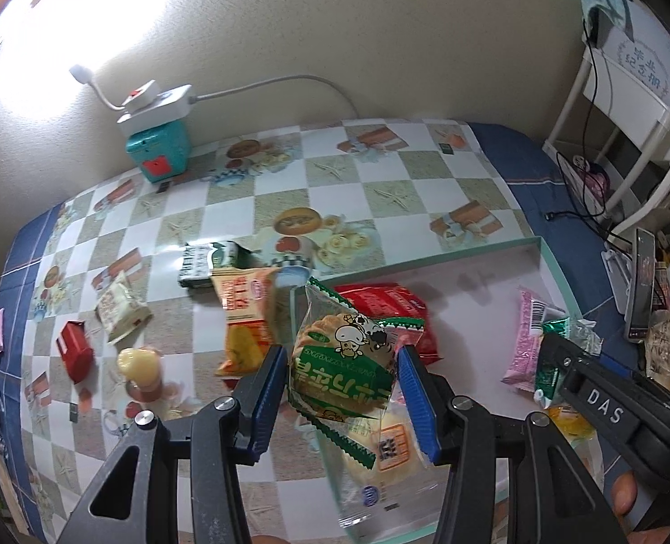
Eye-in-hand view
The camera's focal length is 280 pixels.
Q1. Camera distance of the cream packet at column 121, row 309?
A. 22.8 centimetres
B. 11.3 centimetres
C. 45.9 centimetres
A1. A.

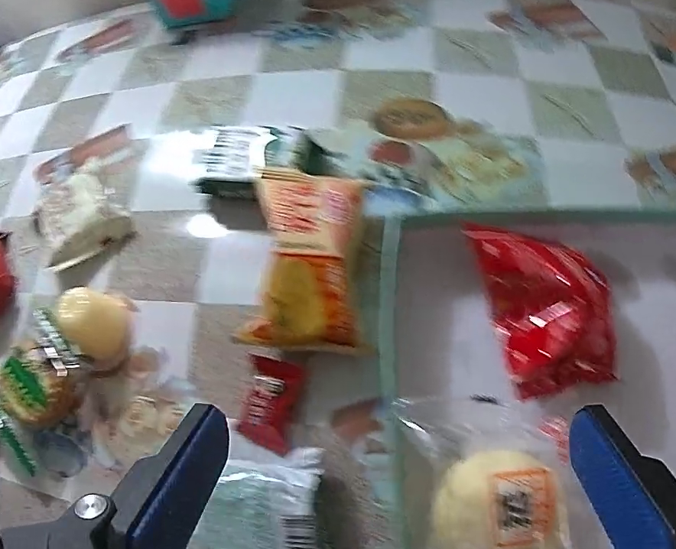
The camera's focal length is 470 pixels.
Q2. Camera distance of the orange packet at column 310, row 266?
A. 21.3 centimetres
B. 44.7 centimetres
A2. A.

